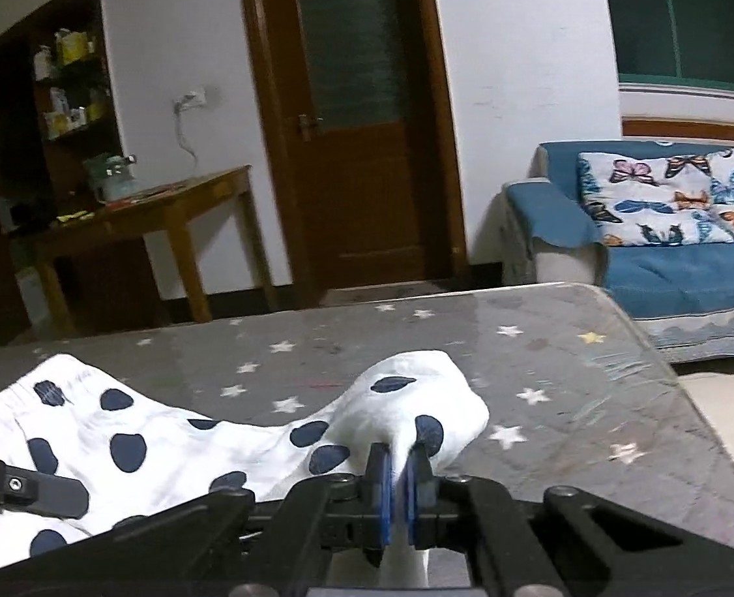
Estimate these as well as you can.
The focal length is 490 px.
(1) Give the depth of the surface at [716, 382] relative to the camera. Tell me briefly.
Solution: The z-distance from the camera to the surface at [716, 382] is 1245 millimeters.
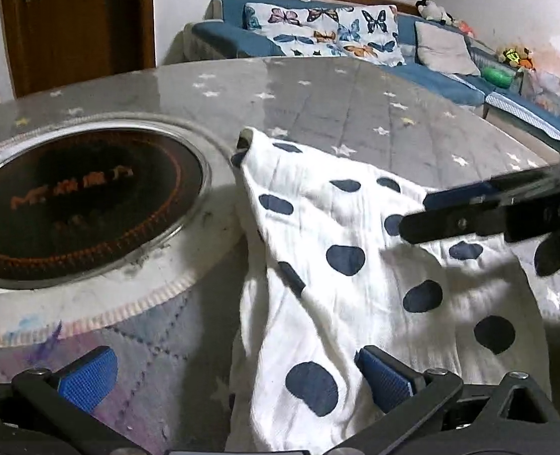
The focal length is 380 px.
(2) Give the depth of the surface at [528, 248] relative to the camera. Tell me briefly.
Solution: The z-distance from the camera to the surface at [528, 248] is 273 millimeters.
